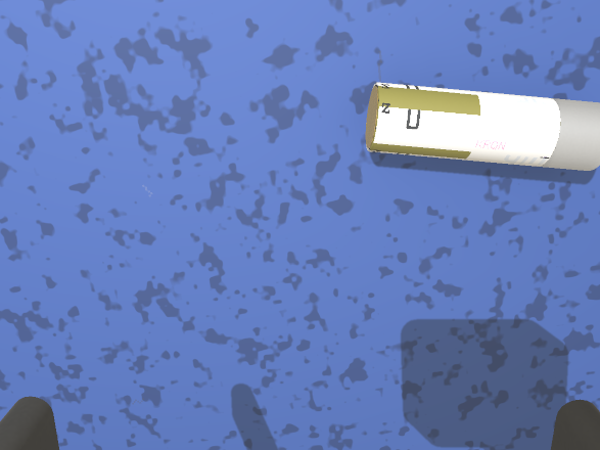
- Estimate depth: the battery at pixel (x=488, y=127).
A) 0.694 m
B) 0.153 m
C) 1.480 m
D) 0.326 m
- B
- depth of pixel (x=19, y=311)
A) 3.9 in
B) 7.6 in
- B
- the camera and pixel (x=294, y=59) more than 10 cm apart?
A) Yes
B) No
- A
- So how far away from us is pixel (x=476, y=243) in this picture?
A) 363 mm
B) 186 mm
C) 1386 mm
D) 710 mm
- B
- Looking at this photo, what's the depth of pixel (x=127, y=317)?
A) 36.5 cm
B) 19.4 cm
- B
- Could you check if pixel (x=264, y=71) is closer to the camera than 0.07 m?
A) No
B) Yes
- A
